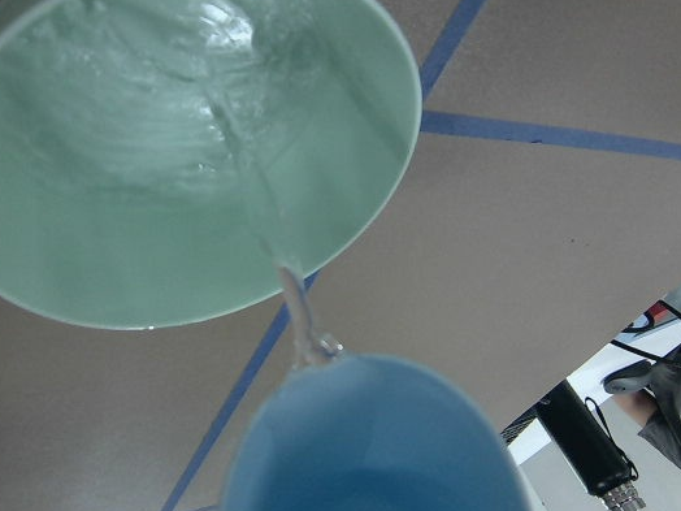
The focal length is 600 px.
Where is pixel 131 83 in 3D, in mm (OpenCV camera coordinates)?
(-58, -48, 163)

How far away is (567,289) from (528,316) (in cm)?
3.3

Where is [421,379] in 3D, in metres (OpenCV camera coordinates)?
(0.021, 0.033, 0.160)

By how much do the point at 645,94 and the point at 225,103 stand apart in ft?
0.67

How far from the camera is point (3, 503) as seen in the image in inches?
13.06

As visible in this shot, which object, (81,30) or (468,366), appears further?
(468,366)

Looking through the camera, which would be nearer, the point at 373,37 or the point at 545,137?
the point at 373,37

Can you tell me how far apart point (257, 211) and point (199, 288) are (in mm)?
32

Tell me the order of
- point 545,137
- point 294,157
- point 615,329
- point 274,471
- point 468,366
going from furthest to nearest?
point 615,329, point 468,366, point 545,137, point 294,157, point 274,471

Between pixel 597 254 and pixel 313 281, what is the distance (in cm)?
21.9

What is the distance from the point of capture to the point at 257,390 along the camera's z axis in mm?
352

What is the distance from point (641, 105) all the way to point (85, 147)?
24.9 cm

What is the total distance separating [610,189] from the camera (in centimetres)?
34.1

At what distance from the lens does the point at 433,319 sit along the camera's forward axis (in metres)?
0.38

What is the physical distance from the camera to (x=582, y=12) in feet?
0.73

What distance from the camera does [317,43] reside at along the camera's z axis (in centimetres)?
17.0

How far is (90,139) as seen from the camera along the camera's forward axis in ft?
0.56

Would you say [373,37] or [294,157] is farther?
[294,157]

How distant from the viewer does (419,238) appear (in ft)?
0.97

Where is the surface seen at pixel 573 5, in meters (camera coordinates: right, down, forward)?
(0.084, -0.090, 0.218)

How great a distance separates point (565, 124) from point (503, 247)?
0.09m

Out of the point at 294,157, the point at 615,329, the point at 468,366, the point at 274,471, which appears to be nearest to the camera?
the point at 274,471

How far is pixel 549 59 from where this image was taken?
0.23 metres
